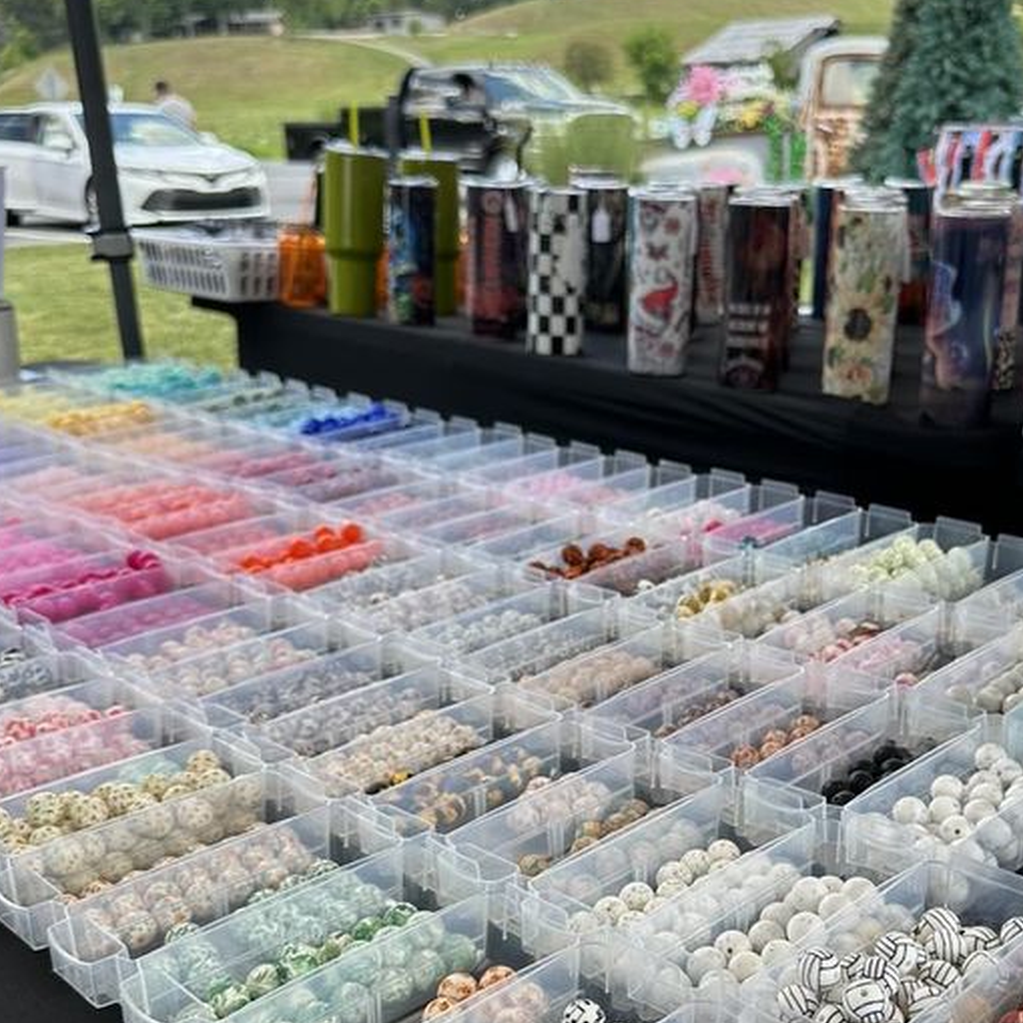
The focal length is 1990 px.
Checking: how far is the green tumbler at column 354, row 225 from my camera right now?
Around 2.65 metres.
Could you estimate how far the checkered tumbler at column 556, row 271 is from the camera?
Around 2.40 metres.
Find the distance between the spot at column 1013, row 303 and the camera.
Around 2.10 metres.
Range to the black table at column 791, row 434?
Around 2.21 metres.
